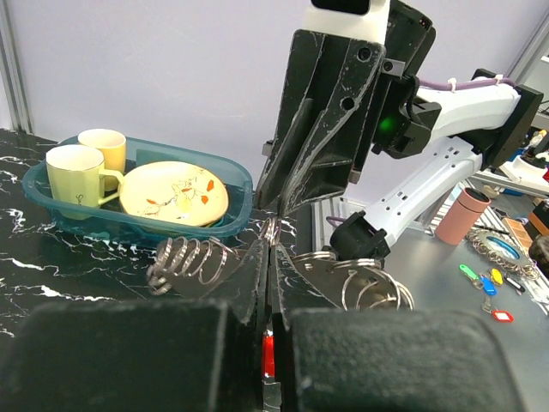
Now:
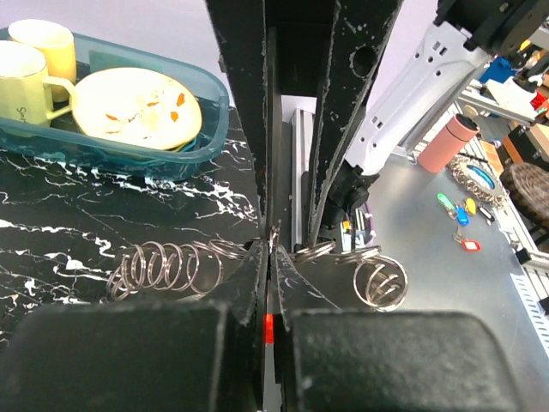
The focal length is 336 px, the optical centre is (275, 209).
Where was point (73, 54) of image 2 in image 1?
[124, 152]
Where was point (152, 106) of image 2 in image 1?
[185, 192]
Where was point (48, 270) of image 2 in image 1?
hidden
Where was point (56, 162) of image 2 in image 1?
[101, 240]
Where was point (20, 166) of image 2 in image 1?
[71, 244]
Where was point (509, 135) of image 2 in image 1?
[534, 211]
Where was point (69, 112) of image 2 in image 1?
[117, 197]
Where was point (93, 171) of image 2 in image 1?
[132, 247]
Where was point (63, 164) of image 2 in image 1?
[107, 242]
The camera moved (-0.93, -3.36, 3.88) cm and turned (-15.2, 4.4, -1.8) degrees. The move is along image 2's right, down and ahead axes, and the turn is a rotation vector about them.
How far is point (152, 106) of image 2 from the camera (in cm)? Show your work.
Same point in image 1: (185, 192)
Lens distortion: small
Without the rotation = (185, 192) rotated by (15.2, -4.4, 1.8) degrees = (153, 94)
Parallax in y = 94 - 106 = -12 px
Pixels from centre = 94 - 209 = -115 px
Depth = (focal length * move down - pixels from centre * move ahead) / parallax = (336 * (-3.36) - (-115) * 3.88) / (-12) = (-1128.96 - (-446.2)) / (-12) = -682.76 / (-12) = 56.9 cm
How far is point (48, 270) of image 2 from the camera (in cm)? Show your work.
Same point in image 1: hidden, so can't triangulate
Estimated depth: about 40.1 cm
